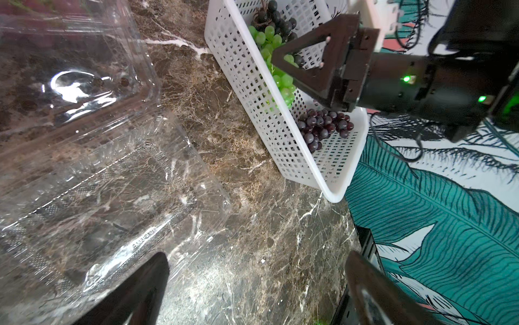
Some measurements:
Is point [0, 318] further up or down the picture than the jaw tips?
Down.
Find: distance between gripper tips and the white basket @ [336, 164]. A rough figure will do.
0.29 m.
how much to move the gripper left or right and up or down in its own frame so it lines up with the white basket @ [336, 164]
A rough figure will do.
Right 0.15 m / down 0.08 m.
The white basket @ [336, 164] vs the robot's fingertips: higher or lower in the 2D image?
Higher.
